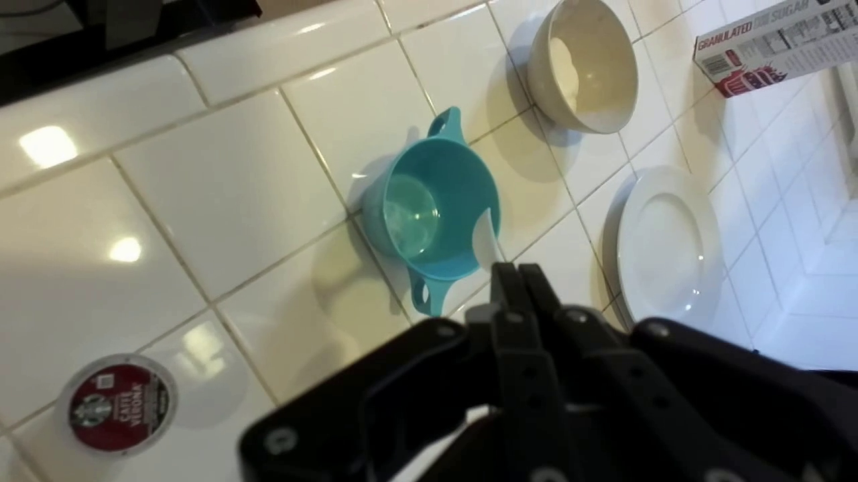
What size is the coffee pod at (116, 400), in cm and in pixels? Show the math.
True size ~ 4.8 cm
Opposite edges: (83, 368), (157, 439)
Size in pixels = sqrt((157 - 83)**2 + (439 - 368)**2) = 103 px
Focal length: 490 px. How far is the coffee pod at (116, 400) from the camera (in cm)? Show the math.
Distance = focal length * true size / size in pixels = 490 * 4.8 / 103 = 22.8 cm
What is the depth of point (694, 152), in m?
0.640
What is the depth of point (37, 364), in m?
0.253
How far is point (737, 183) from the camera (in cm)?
70.3
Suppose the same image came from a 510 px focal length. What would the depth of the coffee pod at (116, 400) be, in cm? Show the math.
Distance = focal length * true size / size in pixels = 510 * 4.8 / 103 = 23.8 cm
